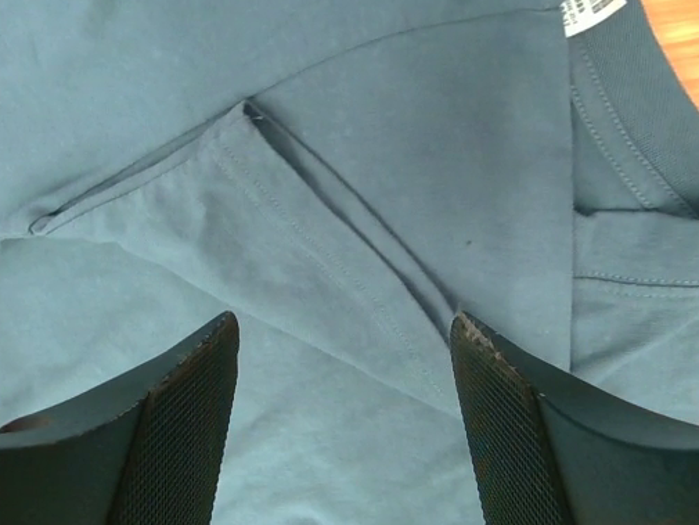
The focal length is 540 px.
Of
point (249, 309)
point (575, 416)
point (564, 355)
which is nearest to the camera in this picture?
point (575, 416)

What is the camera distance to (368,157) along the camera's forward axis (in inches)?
8.03

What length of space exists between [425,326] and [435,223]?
4.4 cm

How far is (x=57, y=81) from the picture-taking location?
219 mm

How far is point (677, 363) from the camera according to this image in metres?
0.206

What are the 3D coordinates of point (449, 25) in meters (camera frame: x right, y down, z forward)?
(0.034, -0.082, 0.183)

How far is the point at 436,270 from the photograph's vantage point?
0.214 meters

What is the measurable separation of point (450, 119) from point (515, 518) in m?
0.138

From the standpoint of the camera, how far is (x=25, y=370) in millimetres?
276

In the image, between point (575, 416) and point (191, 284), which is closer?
point (575, 416)

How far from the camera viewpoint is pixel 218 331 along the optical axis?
0.411ft

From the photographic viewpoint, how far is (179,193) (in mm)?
224

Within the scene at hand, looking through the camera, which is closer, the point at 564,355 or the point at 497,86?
the point at 497,86

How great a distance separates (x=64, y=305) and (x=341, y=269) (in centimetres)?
14.0

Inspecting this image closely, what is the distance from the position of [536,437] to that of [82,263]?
8.83 inches

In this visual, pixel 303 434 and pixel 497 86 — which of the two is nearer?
pixel 497 86

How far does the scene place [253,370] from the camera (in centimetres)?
24.7

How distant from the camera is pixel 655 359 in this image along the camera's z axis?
0.682 ft

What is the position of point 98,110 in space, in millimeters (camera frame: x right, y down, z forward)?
(-104, -63, 219)

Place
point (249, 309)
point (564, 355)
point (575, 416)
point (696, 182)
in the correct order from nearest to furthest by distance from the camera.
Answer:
point (575, 416)
point (696, 182)
point (564, 355)
point (249, 309)

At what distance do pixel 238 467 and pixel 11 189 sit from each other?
0.557 ft

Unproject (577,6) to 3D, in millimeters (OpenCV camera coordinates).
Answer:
(75, -84, 172)

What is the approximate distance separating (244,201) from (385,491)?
15.0cm
